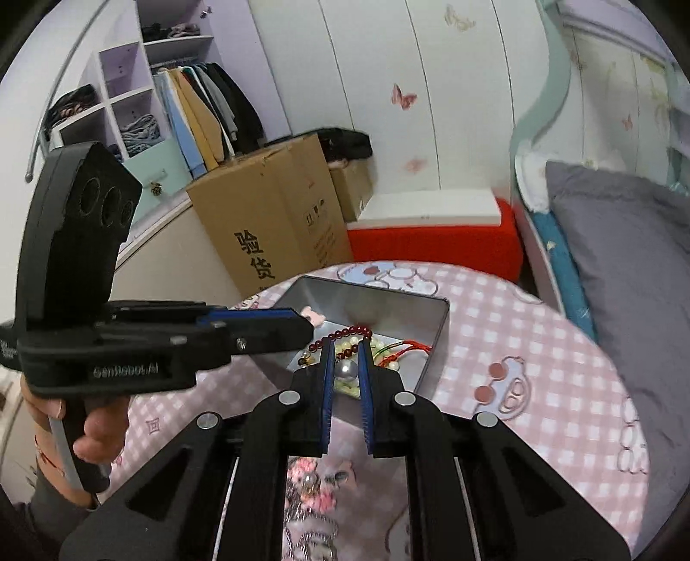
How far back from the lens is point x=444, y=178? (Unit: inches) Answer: 46.9 inches
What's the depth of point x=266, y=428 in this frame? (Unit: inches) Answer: 2.5 inches
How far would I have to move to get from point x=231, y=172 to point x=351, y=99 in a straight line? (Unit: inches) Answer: 29.5 inches
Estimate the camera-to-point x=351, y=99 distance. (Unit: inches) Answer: 42.2 inches
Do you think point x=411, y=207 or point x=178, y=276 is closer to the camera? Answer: Point x=178, y=276
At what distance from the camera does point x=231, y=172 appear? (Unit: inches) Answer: 28.2 inches
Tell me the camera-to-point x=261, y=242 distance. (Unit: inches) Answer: 34.8 inches
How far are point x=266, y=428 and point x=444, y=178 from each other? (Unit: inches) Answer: 53.6 inches
